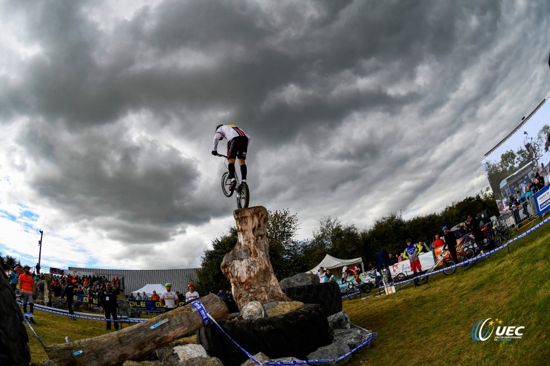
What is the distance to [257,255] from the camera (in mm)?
9102

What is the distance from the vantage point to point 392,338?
24.4 feet

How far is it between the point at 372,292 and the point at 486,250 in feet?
21.3

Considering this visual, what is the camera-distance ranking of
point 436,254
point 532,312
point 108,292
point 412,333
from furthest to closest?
point 436,254 → point 108,292 → point 412,333 → point 532,312

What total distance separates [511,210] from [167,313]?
20.2m

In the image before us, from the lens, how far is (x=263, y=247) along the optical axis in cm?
940

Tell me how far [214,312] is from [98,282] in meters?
32.4

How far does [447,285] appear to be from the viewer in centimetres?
1097

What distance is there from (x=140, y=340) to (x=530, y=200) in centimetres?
1704

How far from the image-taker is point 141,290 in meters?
33.6

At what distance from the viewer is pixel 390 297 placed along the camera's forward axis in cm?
1274

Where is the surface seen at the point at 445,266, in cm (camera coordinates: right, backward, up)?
(741, -1575, -364)

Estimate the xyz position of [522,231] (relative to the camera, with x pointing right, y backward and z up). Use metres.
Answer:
(11.37, -16.70, -2.25)

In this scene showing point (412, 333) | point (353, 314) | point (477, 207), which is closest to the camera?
point (412, 333)

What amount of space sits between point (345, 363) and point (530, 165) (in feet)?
68.0

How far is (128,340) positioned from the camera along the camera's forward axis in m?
6.22

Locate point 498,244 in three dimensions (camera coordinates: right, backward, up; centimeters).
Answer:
(880, -1433, -244)

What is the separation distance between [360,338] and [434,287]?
18.0 feet

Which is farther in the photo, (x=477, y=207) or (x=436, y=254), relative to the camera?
(x=477, y=207)

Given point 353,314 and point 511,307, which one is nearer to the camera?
point 511,307

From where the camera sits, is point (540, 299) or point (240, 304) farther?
point (240, 304)

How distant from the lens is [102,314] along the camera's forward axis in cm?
2334

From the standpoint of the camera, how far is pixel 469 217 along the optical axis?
1403 cm
